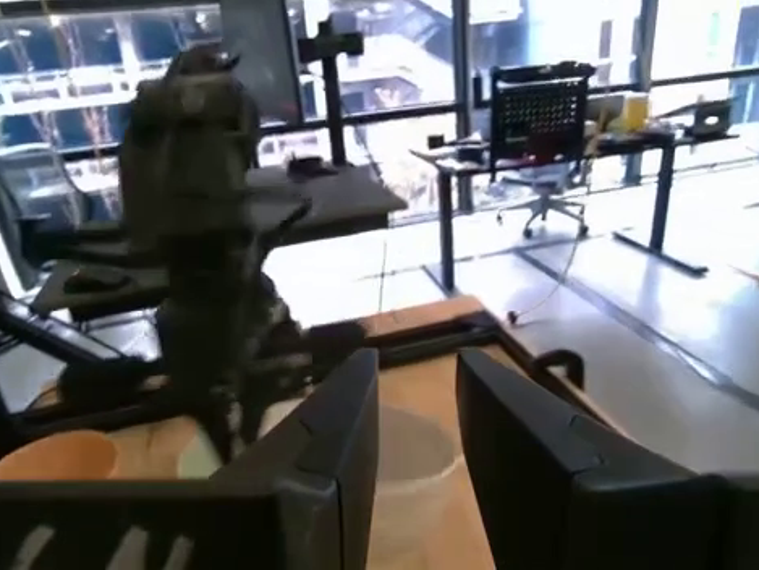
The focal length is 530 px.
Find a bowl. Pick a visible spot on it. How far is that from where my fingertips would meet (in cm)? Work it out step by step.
Where the fingertips would meet: pixel (425, 368), depth ≈ 10.9 cm
Bowl: pixel (75, 455), depth ≈ 60.5 cm
Ahead = object depth - fingertip depth = 60.5 - 10.9 = 49.6 cm
Right of the fingertips ≈ -35.7 cm
Down from the fingertips ≈ 18.6 cm
Straight-line distance = √(ahead² + right² + down²) = √(49.6² + (-35.7)² + 18.6²) = 63.9 cm
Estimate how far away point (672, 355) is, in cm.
232.0
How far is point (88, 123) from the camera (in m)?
3.343
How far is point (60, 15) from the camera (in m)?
3.087
